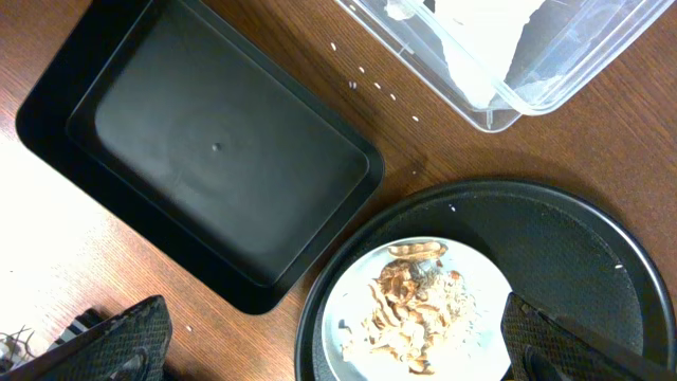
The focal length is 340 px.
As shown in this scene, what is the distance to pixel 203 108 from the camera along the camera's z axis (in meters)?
0.321

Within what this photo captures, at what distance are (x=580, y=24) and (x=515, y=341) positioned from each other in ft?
1.097

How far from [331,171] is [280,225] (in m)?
0.072

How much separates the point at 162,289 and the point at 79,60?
224 millimetres

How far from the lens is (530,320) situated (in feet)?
0.269

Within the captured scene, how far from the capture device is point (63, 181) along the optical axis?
13.07 inches

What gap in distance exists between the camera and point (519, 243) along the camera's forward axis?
0.333m

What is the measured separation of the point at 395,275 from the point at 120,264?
275 mm

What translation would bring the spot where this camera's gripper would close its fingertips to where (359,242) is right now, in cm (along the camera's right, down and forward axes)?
(2.0, 1.5, 22.9)

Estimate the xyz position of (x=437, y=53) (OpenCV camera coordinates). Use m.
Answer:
(0.089, -0.124, 0.309)

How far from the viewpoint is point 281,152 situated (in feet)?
1.068

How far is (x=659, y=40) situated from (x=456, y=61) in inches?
7.63

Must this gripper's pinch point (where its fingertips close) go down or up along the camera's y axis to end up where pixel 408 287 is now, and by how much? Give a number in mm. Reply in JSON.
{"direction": "down", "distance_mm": 59}

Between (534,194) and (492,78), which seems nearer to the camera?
(492,78)

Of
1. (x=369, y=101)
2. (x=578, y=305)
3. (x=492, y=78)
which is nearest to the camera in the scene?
(x=492, y=78)

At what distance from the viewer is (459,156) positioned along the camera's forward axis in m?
0.325

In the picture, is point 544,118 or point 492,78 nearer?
point 492,78

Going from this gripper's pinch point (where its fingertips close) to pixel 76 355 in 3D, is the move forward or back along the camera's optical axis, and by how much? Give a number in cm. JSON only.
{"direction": "back", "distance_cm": 3.2}

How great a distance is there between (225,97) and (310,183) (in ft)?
0.368

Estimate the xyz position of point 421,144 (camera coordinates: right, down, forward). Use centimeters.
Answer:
(7.8, -4.4, 32.4)

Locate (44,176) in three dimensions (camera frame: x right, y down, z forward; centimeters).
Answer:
(-28.7, -1.5, 33.2)

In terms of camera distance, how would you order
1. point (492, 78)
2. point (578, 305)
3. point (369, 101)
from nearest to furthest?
point (492, 78), point (369, 101), point (578, 305)

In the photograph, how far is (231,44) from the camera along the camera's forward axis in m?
0.313

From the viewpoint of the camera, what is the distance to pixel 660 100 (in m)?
0.317

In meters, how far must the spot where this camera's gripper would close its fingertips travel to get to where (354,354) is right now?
0.279

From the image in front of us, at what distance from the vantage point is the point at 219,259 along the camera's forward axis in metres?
0.340
